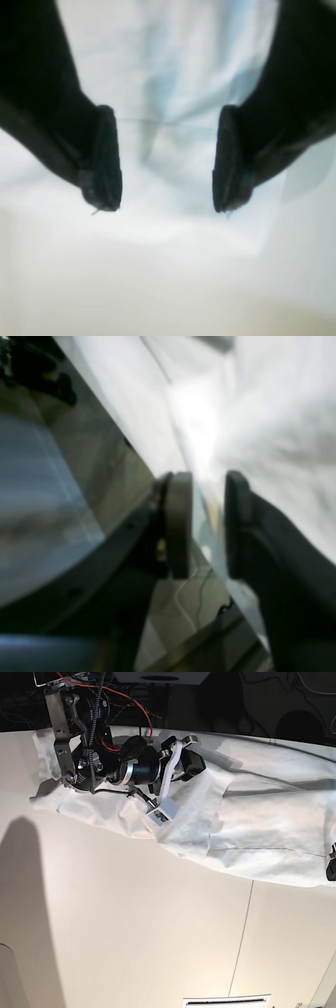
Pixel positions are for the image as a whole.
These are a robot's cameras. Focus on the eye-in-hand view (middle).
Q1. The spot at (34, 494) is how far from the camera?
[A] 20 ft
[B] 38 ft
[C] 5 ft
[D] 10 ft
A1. C

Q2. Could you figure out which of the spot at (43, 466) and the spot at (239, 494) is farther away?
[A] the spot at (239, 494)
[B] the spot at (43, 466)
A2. B

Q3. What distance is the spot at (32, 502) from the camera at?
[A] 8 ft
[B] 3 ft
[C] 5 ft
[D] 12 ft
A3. C

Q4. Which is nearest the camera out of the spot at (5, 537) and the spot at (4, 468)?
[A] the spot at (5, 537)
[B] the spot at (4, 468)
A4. A

